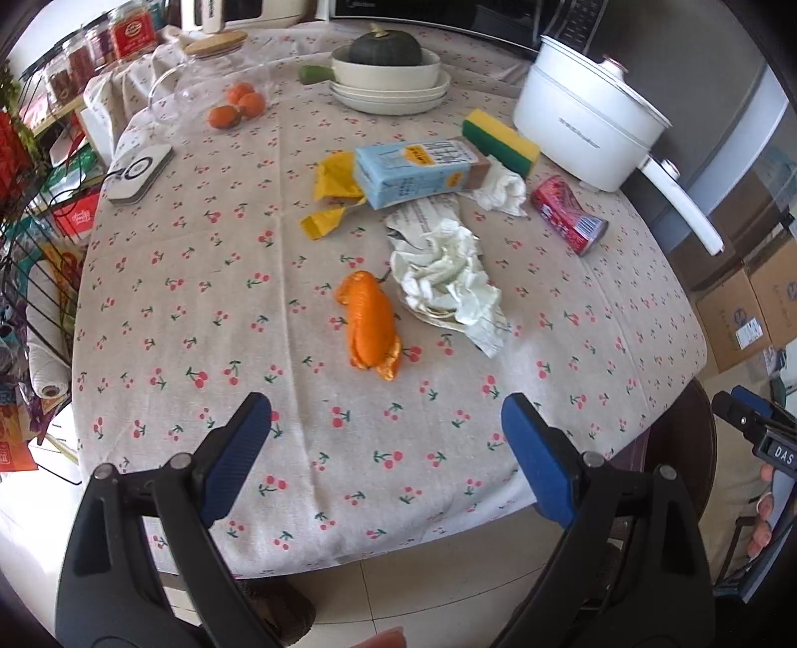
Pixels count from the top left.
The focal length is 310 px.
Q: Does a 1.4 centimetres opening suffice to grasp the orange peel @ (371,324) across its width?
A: nope
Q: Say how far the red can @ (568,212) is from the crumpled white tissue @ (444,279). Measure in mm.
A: It comes to 172 millimetres.
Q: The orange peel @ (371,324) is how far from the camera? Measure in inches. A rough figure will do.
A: It's 8 inches away.
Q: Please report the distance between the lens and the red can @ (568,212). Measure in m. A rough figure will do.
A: Roughly 0.25 metres.
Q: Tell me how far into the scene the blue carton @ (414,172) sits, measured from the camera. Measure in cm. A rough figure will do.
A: The blue carton @ (414,172) sits about 22 centimetres away.
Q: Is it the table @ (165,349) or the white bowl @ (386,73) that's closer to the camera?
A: The table, I think.
